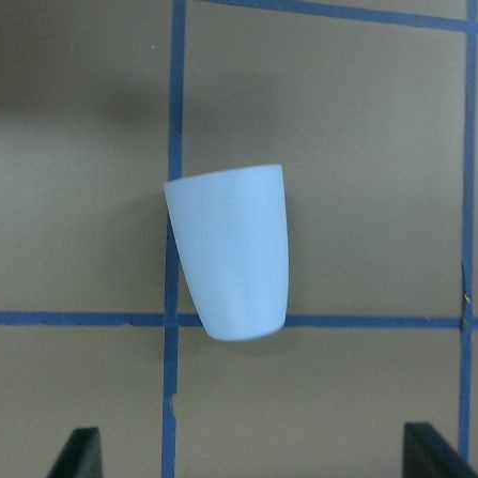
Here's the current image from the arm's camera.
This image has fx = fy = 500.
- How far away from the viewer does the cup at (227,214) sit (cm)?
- Approx. 28.9 centimetres
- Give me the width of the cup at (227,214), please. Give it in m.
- Approx. 0.069 metres
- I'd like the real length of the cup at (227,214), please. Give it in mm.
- Approx. 104 millimetres
